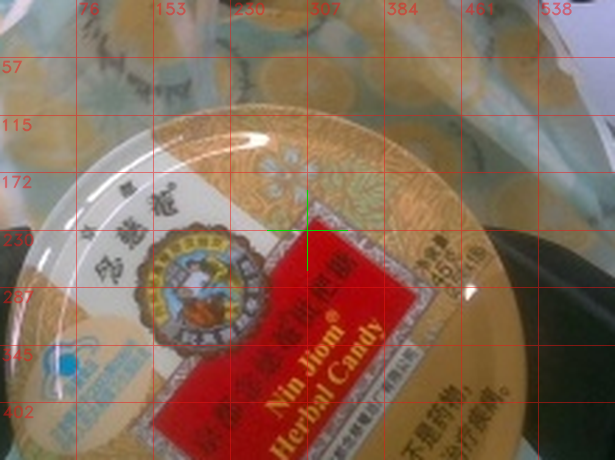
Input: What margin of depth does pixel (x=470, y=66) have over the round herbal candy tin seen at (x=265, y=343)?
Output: approximately 5.3 inches
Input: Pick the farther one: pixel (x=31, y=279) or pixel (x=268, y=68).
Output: pixel (x=268, y=68)
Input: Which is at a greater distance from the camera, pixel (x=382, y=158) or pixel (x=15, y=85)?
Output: pixel (x=15, y=85)
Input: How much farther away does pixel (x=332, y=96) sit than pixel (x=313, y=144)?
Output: approximately 9.7 inches
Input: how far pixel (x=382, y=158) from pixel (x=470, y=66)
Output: approximately 5.6 inches
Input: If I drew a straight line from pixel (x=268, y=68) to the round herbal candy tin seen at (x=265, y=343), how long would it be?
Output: approximately 10.6 inches
